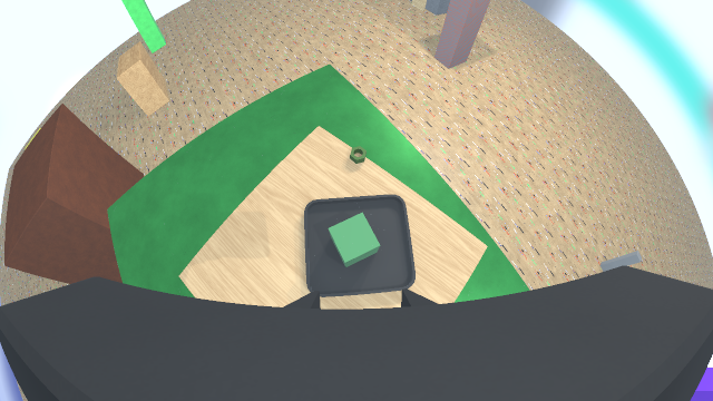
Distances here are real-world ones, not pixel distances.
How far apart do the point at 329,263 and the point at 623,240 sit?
2.47m

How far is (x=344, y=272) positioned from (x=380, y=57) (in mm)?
1988

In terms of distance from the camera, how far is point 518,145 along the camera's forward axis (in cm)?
161.7

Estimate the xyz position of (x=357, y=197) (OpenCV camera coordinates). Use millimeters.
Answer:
(1, -4, 413)

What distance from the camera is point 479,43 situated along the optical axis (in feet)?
6.80

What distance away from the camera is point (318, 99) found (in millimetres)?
510

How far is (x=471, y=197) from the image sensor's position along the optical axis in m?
1.46

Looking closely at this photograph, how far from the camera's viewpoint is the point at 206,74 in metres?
1.85

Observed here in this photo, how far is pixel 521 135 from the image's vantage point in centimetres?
165.4

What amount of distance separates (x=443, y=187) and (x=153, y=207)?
0.56m

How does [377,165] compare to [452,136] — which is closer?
[377,165]

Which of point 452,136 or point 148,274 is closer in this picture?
point 148,274

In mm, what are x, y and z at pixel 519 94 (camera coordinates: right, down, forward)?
(1407, -917, 1827)

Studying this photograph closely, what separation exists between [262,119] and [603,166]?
8.718 feet

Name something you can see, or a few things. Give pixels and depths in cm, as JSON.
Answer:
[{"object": "cube", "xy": [354, 240], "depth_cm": 34.6}, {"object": "tray", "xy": [370, 270], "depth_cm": 38.2}, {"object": "nut", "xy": [359, 150], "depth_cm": 45.3}]

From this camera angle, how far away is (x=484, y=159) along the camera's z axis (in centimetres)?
155.8

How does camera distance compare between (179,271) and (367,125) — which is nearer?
(179,271)

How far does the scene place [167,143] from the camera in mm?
1580
